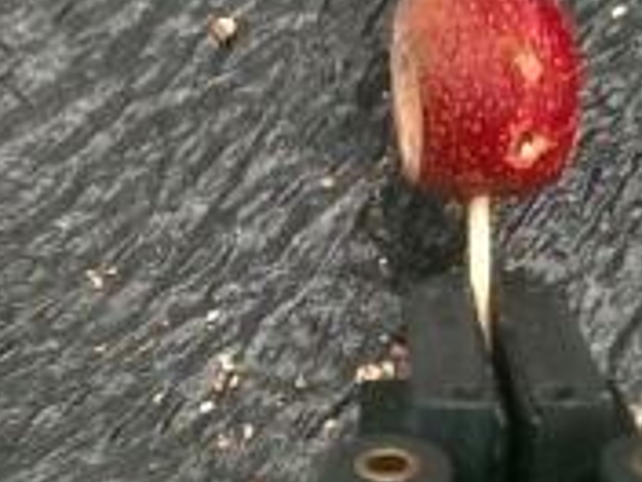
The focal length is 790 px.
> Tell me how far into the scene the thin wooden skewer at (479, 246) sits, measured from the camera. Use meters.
~0.098 m.
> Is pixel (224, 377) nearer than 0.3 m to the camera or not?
Yes.
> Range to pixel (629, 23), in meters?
~0.153 m.
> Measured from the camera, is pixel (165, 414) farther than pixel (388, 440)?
Yes.
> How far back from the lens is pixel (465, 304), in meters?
~0.096 m.
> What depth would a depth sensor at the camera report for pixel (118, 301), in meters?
~0.127 m.
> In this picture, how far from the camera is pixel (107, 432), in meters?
~0.116 m.
